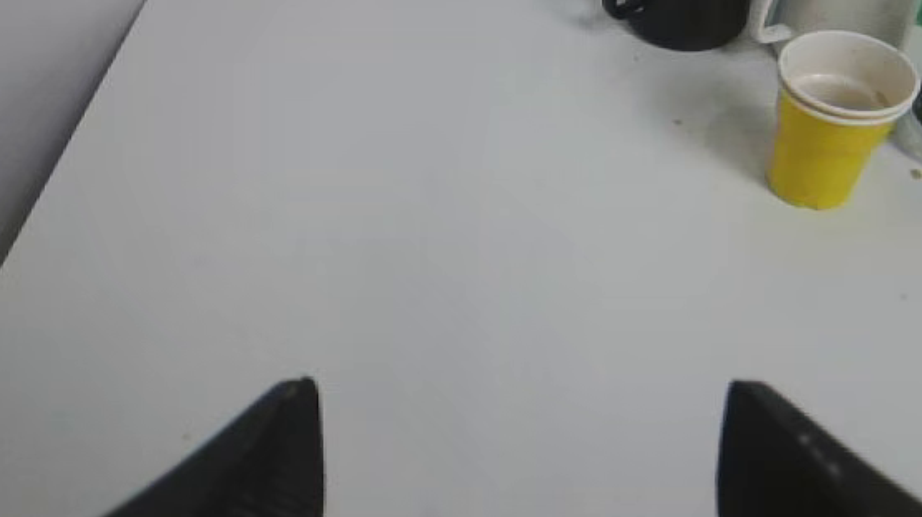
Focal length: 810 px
Q: If I'm looking through this camera, how far away is the cup located at (x=848, y=83) in cm? Round it. Leave out the unit.
A: 48
Q: What's the span of the cup located at (x=848, y=83) along its longest direction in cm? Round it. Leave out the unit.
A: 10
